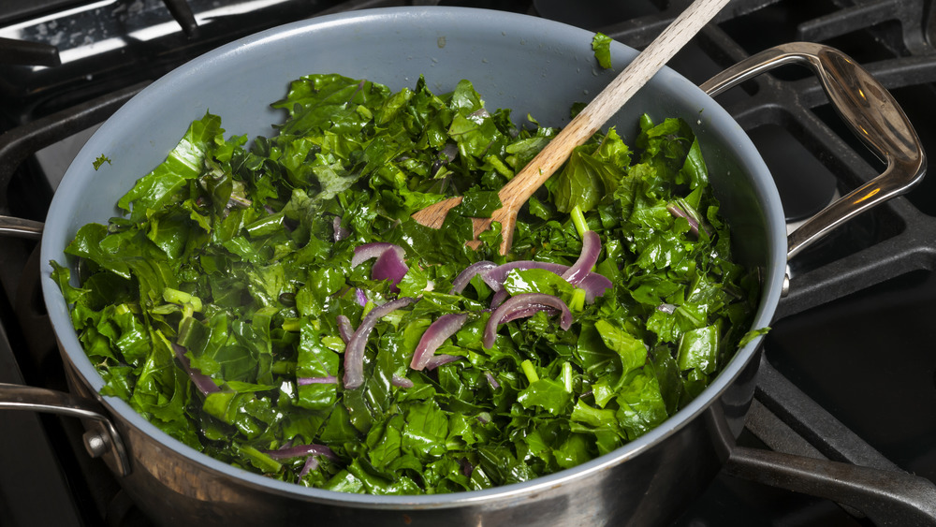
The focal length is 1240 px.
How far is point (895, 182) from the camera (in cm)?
44.9
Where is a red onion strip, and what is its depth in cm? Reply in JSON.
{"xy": [361, 342], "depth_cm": 47.0}
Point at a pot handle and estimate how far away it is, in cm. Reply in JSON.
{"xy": [858, 117], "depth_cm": 47.0}
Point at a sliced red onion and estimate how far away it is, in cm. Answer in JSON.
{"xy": [586, 283], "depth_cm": 49.1}
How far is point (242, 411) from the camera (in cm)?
45.0
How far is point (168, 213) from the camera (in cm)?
50.1
